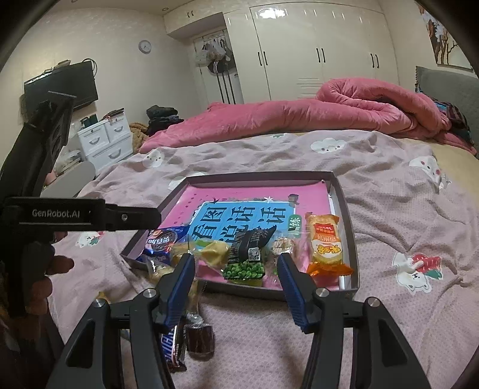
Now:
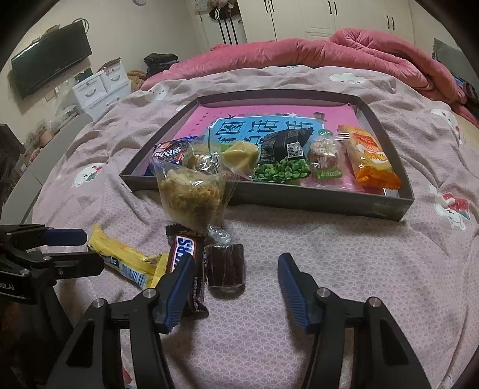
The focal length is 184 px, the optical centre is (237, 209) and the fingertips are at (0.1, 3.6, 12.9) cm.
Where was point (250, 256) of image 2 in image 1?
[218, 332]
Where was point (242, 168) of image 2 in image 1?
[216, 264]
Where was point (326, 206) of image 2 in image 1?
[278, 298]
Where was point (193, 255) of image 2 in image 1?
[177, 330]
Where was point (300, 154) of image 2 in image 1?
[258, 259]
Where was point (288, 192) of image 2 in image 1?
[246, 289]
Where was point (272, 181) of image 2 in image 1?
[237, 277]
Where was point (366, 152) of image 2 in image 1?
[321, 247]
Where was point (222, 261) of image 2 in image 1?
[195, 338]
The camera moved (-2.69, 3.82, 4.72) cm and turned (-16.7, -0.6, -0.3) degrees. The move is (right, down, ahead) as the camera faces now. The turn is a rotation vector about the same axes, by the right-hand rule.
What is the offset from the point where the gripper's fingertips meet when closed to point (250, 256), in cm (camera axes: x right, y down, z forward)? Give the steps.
In image 1: (218, 332)
Lens distortion: too large to triangulate
Depth ≈ 13.3 cm
Right of the camera = (x - centre x) · depth / focal length = (250 - 237) · 13.3 / 184 = 0.9 cm
Down from the camera = (y - centre y) · depth / focal length = (256 - 209) · 13.3 / 184 = 3.4 cm
From the fingertips = (right, down, depth) - fingertips = (0.9, 3.4, 13.3) - (0.1, 3.6, 12.9) = (0.8, -0.2, 0.4) cm
Is that point where the fingertips would close? yes
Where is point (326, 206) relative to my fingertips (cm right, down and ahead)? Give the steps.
In image 1: (278, 298)
Lens distortion: large, but it has little effect on this depth
Without the rotation = (278, 298) rotated by (16.7, 0.6, 0.3) degrees = (276, 239)
Disparity in x = 276 - 326 = -50 px
Pixels from centre = 276 - 237 = 39 px
Depth = (focal length · move right - pixels from centre · move ahead) / disparity = (184 · (-2.69) - 39 · 4.72) / (-50) = (-494.96 - 184.08) / (-50) = -679.04 / (-50) = 13.6 cm
Right of the camera ≈ 7.2 cm
Down from the camera ≈ -0.2 cm
From the fingertips = (right, down, depth) - fingertips = (7.2, -0.2, 13.6) - (0.1, 3.6, 12.9) = (7.1, -3.8, 0.7) cm
Is that point where the fingertips would close? no
